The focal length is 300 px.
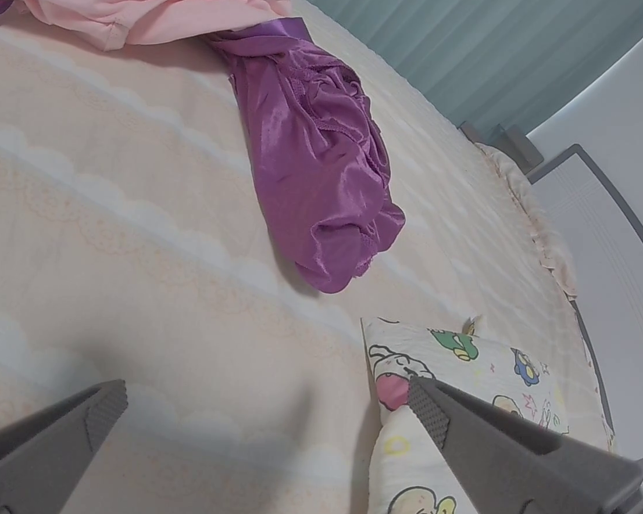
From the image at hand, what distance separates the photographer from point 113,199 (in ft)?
0.377

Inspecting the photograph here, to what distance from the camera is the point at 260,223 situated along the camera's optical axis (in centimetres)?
17.2

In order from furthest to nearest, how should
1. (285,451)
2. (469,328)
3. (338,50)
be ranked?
(338,50)
(469,328)
(285,451)

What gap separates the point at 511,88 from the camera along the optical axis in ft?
4.624

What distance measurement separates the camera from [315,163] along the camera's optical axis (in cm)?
18.8

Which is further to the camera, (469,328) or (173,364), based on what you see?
(469,328)

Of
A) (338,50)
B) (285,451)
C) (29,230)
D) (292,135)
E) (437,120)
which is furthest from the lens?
(437,120)

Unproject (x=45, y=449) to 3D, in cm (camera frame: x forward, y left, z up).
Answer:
(4.1, 5.6, -4.4)

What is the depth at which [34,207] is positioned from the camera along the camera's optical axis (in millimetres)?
88

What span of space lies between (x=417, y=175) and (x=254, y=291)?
353 millimetres

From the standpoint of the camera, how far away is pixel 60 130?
0.107 m

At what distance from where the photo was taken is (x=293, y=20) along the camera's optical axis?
8.70 inches

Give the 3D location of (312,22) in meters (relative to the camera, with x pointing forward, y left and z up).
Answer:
(0.613, 0.001, 0.566)

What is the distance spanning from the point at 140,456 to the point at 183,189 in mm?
126

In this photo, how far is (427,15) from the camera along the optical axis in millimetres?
1120

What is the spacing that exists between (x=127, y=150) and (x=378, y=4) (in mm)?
1472

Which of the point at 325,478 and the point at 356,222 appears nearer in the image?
the point at 325,478

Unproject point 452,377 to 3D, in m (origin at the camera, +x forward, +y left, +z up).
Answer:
(0.179, -0.083, -0.074)

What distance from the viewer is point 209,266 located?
0.135 m

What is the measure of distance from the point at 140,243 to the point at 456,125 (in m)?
1.871

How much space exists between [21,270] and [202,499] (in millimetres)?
107

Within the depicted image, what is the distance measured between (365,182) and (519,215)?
1.174 metres

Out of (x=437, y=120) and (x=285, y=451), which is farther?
(x=437, y=120)
